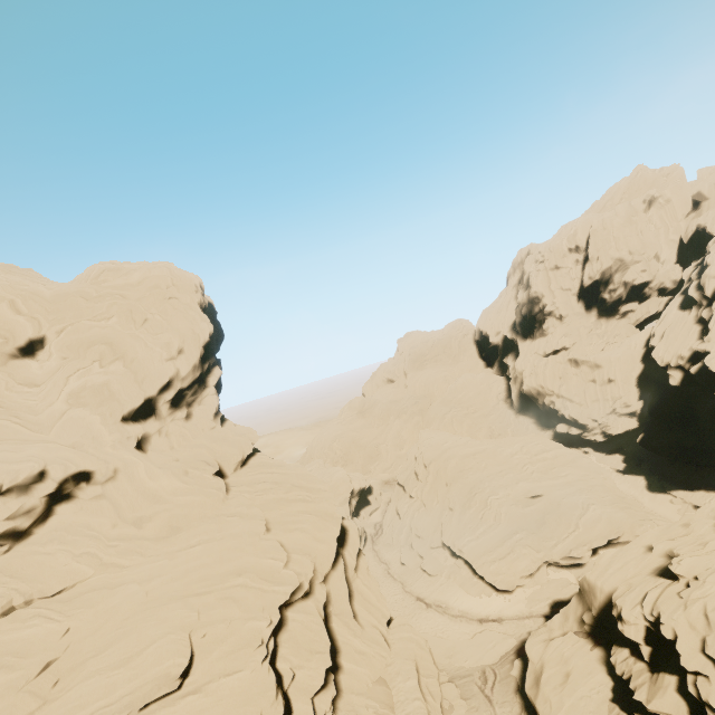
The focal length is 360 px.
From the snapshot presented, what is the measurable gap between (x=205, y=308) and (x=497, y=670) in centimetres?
4216

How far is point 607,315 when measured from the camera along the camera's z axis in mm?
67562

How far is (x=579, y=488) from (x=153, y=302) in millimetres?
50651

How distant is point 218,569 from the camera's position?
871 inches

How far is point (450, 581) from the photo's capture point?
40.2m

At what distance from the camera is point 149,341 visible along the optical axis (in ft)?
96.6

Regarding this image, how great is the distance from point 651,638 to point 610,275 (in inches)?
2311

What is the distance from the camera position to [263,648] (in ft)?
63.4

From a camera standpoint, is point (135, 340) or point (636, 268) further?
point (636, 268)

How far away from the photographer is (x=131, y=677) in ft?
56.3

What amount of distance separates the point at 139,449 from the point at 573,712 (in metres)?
31.8

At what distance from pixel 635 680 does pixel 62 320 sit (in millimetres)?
43868

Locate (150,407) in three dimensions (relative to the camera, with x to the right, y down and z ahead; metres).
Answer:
(-16.52, 3.96, 28.50)

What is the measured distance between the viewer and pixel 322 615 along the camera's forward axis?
23.5 metres

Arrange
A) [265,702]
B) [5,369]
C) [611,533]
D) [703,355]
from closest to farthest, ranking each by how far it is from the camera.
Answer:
[265,702] < [5,369] < [611,533] < [703,355]

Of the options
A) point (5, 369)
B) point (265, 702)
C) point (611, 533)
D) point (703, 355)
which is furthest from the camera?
point (703, 355)

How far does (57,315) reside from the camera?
2909 cm

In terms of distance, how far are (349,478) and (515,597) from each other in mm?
25488

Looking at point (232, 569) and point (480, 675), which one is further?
point (480, 675)

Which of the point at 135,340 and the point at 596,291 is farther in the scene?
the point at 596,291

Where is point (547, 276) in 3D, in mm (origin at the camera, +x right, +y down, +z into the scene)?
(34566, -14698, 64875)

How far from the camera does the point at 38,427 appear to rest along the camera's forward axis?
24.8 m

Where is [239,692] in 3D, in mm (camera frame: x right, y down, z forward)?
(-5806, 16481, 17609)
